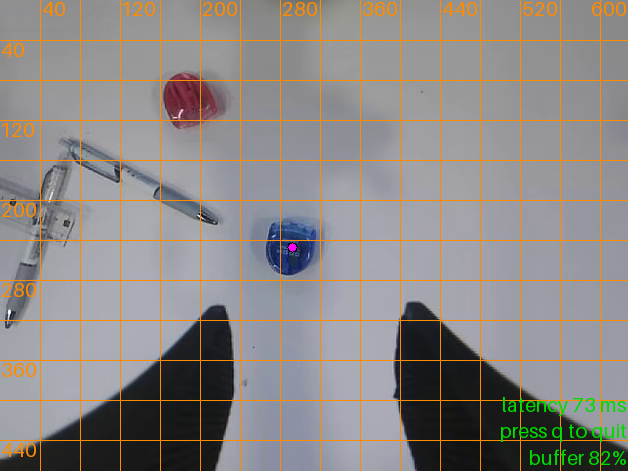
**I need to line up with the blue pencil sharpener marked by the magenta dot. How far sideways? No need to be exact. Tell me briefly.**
I'd say 1 centimeter left.

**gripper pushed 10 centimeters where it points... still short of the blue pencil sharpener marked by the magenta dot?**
Yes

